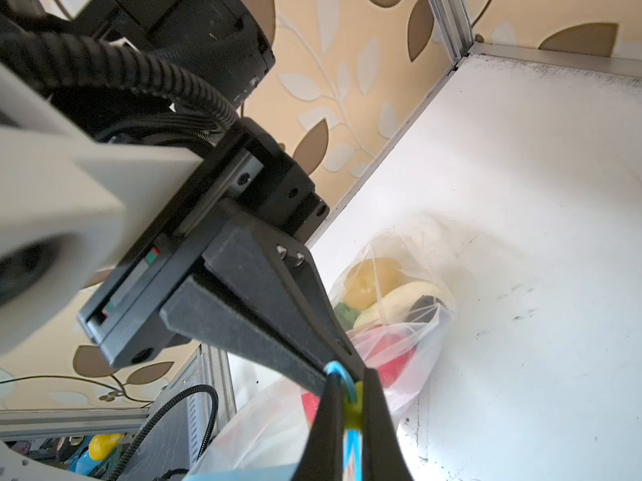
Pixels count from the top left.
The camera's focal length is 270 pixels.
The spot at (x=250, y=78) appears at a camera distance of 16.2 centimetres.
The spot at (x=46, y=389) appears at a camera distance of 57.2 centimetres.
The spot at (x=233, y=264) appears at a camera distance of 10.2 centimetres.
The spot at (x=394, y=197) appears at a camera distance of 43.0 centimetres.
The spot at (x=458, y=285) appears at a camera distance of 31.3 centimetres.
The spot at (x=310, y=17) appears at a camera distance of 38.7 centimetres.
